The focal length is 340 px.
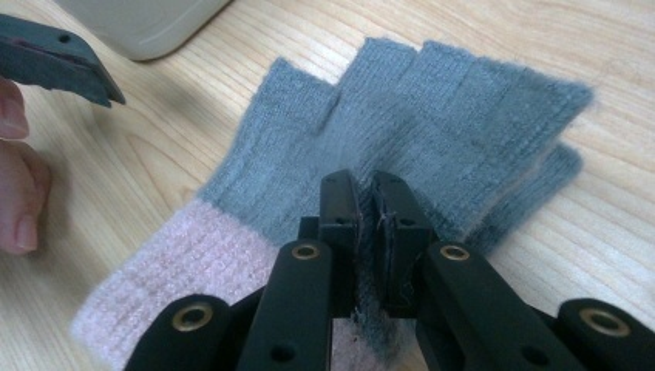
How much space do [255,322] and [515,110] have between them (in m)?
0.093

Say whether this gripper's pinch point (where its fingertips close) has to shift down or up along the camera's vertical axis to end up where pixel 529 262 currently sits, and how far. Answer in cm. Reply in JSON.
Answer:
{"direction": "down", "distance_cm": 1.9}

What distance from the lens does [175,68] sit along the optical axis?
184mm

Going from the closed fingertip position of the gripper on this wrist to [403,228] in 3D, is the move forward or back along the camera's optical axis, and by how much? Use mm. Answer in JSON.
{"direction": "back", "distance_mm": 37}

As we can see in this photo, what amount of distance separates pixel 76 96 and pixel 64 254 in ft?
0.303

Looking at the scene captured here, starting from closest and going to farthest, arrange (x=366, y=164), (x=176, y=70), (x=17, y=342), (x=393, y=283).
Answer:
(x=393, y=283) → (x=366, y=164) → (x=17, y=342) → (x=176, y=70)

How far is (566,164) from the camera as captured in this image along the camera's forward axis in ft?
0.414

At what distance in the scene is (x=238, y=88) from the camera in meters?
0.171

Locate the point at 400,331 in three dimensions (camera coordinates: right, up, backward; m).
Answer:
(0.021, -0.040, -0.092)

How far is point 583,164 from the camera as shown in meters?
0.128

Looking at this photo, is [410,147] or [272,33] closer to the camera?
[410,147]

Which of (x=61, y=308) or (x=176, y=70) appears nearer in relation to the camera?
(x=61, y=308)

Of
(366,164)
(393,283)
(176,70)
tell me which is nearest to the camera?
(393,283)

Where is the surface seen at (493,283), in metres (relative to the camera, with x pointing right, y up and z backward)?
(0.031, -0.018, -0.062)

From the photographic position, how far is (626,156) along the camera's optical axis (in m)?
0.127

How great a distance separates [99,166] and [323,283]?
0.519ft

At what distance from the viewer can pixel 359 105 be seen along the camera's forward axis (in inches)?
4.64

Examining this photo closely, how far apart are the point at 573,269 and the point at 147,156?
0.187 metres

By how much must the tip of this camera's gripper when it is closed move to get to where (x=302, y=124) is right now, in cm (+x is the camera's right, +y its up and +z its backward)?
(-1.7, 3.0, -0.5)

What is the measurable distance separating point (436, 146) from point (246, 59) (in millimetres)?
119

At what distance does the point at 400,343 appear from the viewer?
0.092 m

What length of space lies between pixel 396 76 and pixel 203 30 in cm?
12.8

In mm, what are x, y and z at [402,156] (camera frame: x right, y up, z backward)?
(24, 9, -107)

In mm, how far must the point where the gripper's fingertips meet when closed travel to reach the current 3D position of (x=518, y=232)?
57

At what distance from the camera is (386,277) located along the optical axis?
80 mm

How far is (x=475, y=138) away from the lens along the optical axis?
0.333ft
